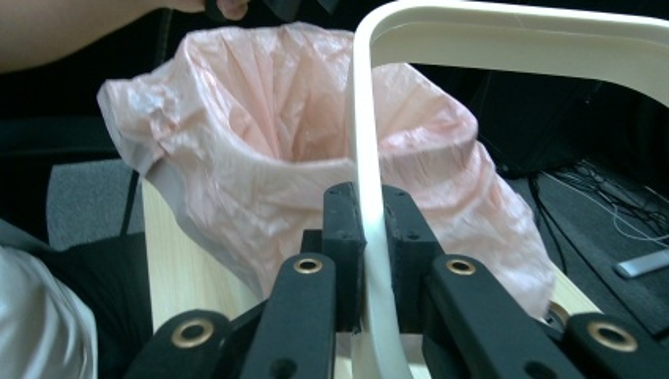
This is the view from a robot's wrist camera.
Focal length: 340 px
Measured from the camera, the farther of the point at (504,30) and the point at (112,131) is the point at (112,131).
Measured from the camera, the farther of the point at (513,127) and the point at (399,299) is the point at (513,127).
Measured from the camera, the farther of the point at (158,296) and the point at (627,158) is the point at (627,158).
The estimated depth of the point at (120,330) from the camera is 0.428m.
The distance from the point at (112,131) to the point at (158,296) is 0.240m.
